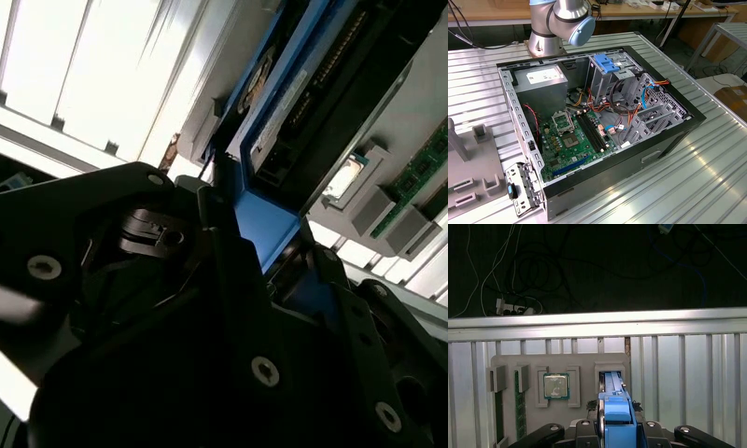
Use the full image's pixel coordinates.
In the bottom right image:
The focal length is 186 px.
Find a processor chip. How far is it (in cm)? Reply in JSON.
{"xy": [557, 386], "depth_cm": 26.1}
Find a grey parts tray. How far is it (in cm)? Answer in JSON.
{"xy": [584, 361], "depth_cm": 27.0}
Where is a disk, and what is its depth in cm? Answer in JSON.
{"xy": [615, 410], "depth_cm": 12.0}
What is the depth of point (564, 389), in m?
0.261
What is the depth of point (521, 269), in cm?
112.0
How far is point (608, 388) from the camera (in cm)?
17.3
